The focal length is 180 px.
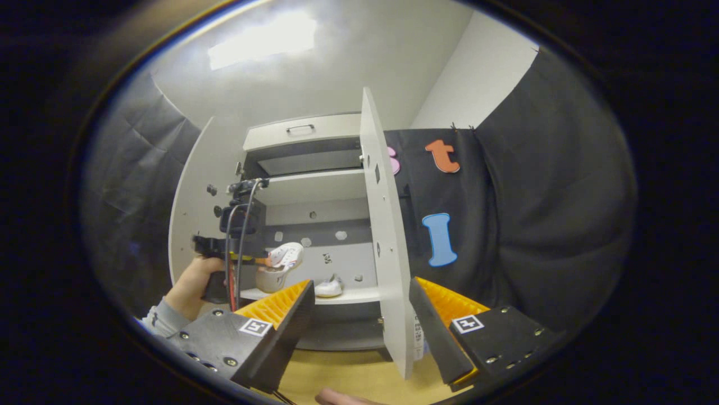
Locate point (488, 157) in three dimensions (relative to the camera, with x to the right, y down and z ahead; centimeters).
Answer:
(82.3, -36.1, 90.3)

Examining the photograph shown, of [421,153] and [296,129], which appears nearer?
[296,129]

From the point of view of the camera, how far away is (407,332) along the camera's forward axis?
0.649 ft

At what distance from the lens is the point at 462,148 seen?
99.9cm

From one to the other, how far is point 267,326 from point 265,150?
0.725 meters

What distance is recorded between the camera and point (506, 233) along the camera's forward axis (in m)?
0.751

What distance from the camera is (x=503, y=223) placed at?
0.787 m

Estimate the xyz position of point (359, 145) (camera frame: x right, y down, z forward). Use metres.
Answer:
(-0.004, -0.282, 0.693)

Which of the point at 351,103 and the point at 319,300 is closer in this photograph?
the point at 319,300

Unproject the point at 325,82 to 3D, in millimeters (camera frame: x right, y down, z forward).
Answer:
(-340, -1358, 1325)

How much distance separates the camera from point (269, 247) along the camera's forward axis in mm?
743

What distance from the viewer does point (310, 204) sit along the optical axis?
82.6 cm

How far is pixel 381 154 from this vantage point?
302 millimetres

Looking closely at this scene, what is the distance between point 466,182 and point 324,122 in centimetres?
85.4

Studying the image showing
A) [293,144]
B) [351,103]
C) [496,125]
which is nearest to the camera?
[293,144]

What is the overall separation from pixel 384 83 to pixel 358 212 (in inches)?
62.77

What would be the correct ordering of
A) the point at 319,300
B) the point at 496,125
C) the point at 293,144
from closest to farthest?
the point at 319,300, the point at 293,144, the point at 496,125

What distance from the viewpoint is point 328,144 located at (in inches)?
26.05

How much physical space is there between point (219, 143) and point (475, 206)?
1.229 metres

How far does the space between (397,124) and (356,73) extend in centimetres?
100.8

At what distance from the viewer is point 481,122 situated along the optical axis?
912 millimetres

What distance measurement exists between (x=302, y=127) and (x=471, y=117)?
4.030 feet

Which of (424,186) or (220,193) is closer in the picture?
(220,193)
